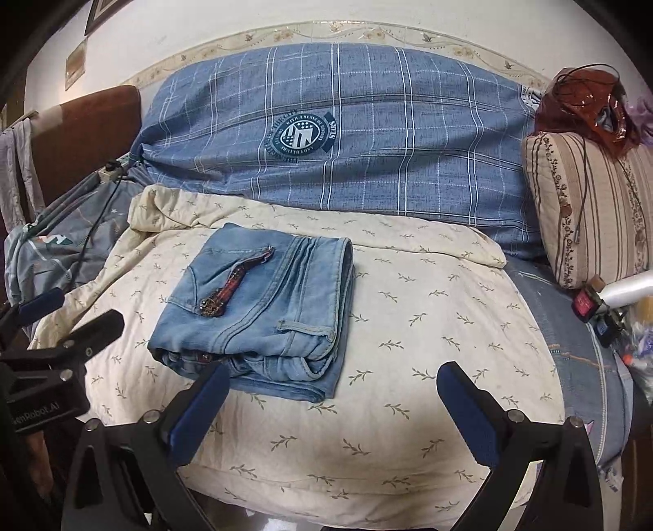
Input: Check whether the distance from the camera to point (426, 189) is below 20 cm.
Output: Nope
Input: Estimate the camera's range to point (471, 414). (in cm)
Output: Around 7.2 cm
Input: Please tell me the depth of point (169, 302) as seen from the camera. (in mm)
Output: Around 248 mm
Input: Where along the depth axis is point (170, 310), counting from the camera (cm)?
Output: Around 23.9 cm
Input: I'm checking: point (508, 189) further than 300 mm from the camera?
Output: Yep
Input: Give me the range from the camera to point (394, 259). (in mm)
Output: Around 383 mm
